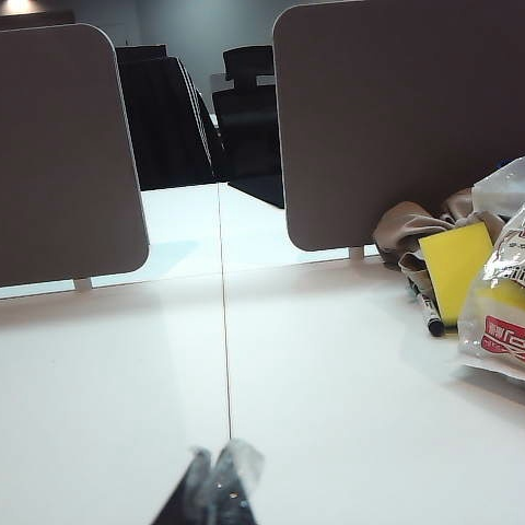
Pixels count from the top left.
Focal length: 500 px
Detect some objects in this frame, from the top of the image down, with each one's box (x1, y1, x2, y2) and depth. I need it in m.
- black office chair: [212, 46, 284, 209], 2.924 m
- black office chair: [118, 46, 223, 190], 2.721 m
- brown cloth: [373, 188, 504, 299], 0.648 m
- yellow sponge: [420, 222, 492, 327], 0.529 m
- black marker pen: [409, 280, 445, 337], 0.528 m

